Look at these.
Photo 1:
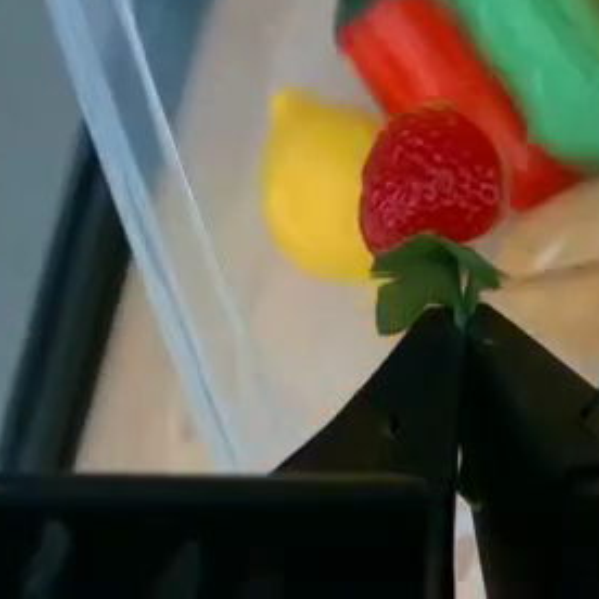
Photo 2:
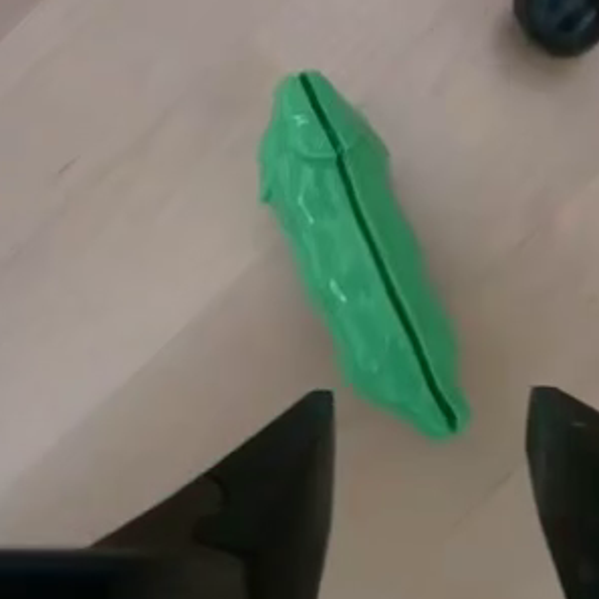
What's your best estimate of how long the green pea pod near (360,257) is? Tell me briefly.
I'd say 9.4 centimeters.

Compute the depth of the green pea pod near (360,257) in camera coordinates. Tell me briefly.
Looks like 15.3 centimeters.

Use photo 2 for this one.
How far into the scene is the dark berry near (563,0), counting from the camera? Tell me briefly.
15.9 centimeters.

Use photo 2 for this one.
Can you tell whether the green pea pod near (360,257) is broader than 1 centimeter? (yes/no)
yes

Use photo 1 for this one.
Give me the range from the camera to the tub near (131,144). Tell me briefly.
It's about 24.6 centimeters away.

